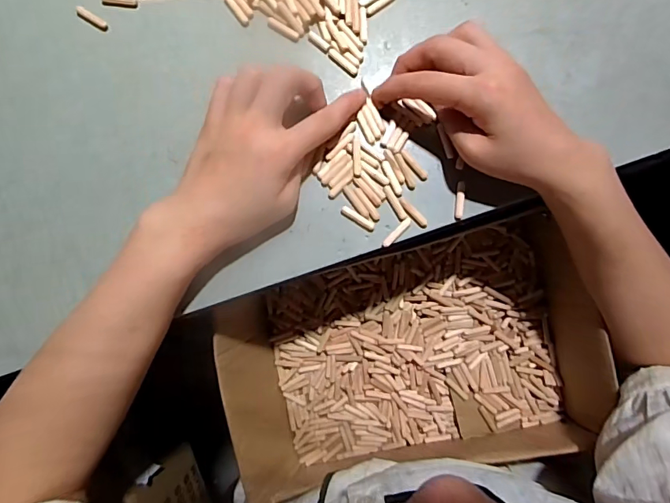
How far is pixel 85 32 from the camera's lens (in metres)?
0.362

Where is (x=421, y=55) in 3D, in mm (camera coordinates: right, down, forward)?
(64, -144, 319)

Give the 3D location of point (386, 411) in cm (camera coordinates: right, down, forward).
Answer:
(5.9, 17.9, 50.7)

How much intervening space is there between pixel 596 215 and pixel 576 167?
0.128 ft

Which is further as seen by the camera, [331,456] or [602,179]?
[331,456]

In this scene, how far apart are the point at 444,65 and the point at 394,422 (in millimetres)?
379

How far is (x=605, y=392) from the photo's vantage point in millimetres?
393

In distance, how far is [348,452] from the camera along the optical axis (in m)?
0.522

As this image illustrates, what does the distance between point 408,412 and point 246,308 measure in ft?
0.706

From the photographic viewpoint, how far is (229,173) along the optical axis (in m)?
0.310

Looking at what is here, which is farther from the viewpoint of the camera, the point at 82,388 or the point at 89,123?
the point at 89,123

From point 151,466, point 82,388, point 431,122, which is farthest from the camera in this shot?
point 151,466

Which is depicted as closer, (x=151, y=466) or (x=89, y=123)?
(x=89, y=123)

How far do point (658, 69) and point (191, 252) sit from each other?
39.6 centimetres

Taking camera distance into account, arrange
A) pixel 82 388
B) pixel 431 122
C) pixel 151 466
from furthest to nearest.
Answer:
pixel 151 466 → pixel 431 122 → pixel 82 388

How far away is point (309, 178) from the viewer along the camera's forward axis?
0.352m

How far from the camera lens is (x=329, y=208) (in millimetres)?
353

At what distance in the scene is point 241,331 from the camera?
18.33 inches

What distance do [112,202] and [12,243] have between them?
0.284ft

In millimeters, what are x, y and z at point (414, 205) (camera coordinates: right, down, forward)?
(63, -37, 351)

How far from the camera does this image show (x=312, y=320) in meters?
0.512

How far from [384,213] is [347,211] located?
0.098 feet

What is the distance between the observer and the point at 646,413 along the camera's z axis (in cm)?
32.4
